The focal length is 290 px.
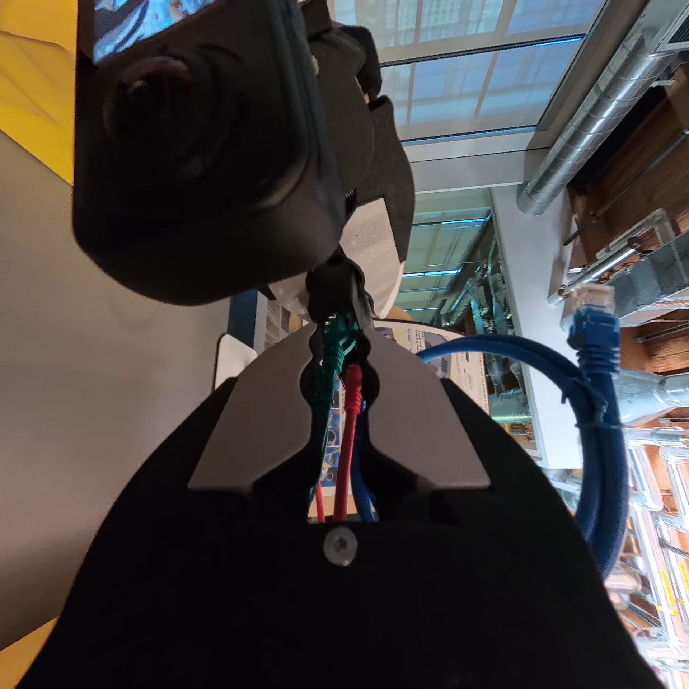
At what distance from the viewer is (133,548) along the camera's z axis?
0.175 ft

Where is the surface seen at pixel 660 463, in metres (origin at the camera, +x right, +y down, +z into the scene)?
(2.554, 0.963, 2.334)

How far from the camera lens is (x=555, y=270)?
290.1cm

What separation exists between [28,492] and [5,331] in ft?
0.392

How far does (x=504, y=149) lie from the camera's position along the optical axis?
314.0 centimetres

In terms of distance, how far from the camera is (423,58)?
2.419m

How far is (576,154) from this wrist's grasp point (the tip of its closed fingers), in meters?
3.369

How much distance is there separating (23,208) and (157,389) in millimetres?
204

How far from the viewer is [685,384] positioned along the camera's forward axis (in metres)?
1.761

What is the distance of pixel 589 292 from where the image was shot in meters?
0.112

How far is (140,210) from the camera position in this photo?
44 millimetres

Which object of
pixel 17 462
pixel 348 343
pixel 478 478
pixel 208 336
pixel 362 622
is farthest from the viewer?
pixel 208 336

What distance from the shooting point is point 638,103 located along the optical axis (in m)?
2.428

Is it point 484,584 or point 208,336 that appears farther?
point 208,336

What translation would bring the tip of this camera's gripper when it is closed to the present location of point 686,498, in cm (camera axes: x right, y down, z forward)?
(234.5, 106.2, 183.4)

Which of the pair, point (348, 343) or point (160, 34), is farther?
point (348, 343)

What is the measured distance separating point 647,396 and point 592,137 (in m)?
2.002

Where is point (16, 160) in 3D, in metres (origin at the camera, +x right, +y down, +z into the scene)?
(-0.246, -0.138, 0.217)

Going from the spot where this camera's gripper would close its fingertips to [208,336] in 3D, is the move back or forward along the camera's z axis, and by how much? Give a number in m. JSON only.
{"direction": "forward", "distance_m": 0.315}

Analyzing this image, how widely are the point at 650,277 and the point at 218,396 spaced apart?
2660 mm

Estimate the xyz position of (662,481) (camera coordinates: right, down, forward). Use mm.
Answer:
(2578, 1109, 2342)

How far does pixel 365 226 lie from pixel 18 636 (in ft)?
1.188

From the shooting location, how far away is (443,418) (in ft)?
0.263

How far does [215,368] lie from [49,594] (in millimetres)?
296

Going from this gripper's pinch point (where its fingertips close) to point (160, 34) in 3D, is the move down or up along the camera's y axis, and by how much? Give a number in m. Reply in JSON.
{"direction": "up", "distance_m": 0.047}

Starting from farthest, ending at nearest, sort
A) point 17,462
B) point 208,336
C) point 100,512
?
point 208,336, point 100,512, point 17,462

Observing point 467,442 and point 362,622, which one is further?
point 467,442
